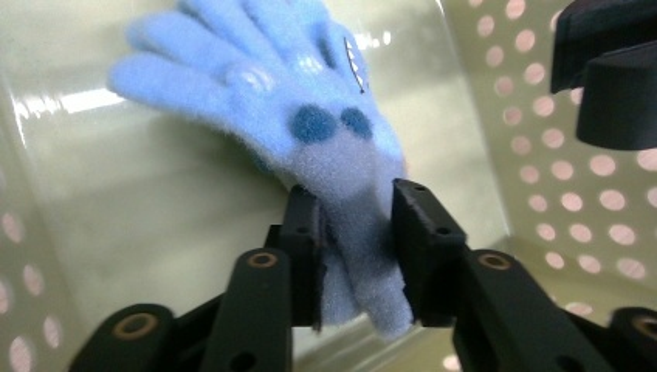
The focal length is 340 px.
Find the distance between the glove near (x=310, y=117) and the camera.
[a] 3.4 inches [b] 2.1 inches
a
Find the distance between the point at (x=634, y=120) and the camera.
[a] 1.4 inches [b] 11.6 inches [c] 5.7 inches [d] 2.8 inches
d
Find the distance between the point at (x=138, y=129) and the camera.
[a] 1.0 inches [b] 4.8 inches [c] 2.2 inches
b
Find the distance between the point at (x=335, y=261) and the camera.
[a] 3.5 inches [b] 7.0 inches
a
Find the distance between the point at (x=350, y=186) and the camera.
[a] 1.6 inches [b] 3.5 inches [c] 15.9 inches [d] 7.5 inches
b
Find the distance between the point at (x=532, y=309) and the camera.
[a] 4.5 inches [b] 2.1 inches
b
